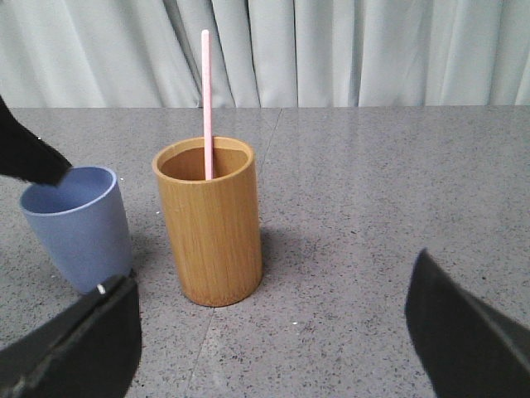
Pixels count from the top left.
1. To swap the blue cup and the bamboo cylinder near (212, 219), which way should someone at the camera slide the bamboo cylinder near (212, 219), left or right?
left
2. If this photo were printed on thin paper and held up to a light, would the blue cup look to the left or right of the bamboo cylinder near (212, 219) when seen from the front?
left
